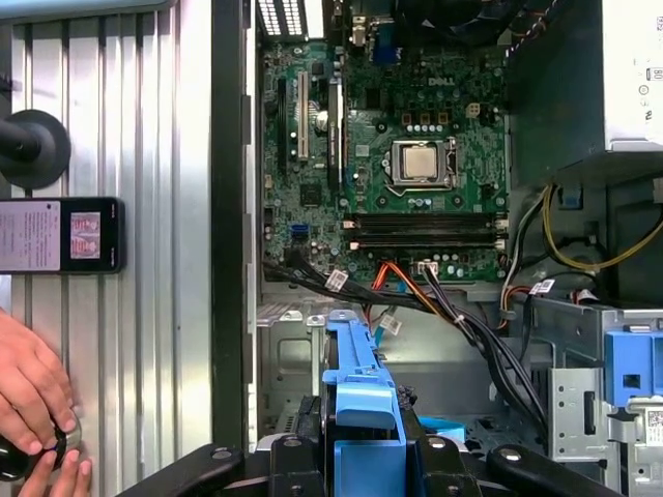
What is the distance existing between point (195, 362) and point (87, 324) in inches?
4.79

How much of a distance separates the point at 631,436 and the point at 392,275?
21.3 centimetres

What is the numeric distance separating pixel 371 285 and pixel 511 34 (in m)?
0.268

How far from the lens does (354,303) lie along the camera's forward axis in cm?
36.4

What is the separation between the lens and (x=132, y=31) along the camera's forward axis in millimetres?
433

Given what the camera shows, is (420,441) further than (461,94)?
No

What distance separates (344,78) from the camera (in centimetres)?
35.2

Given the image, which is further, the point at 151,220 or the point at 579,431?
the point at 151,220

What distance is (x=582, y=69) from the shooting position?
293mm

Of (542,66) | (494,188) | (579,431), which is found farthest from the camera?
(494,188)

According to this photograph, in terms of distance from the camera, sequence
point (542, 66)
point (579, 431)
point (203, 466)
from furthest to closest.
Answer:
point (542, 66) > point (579, 431) > point (203, 466)

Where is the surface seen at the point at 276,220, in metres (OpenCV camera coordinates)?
(-0.055, -0.033, 0.410)

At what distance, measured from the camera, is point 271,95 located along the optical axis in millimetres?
413

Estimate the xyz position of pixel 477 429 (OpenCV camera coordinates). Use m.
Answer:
(0.144, 0.174, 0.402)

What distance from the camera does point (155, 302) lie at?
16.95 inches

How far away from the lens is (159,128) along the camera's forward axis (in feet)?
1.413

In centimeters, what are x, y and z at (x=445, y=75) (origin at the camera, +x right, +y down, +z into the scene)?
(11.5, -18.0, 41.2)

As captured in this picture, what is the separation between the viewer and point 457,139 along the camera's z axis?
41.2 centimetres

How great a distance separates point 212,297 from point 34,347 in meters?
0.285

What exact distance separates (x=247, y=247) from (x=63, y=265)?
0.275 meters

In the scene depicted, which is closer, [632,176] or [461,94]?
[632,176]

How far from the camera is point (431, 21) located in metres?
0.324

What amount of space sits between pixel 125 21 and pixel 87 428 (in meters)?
0.435
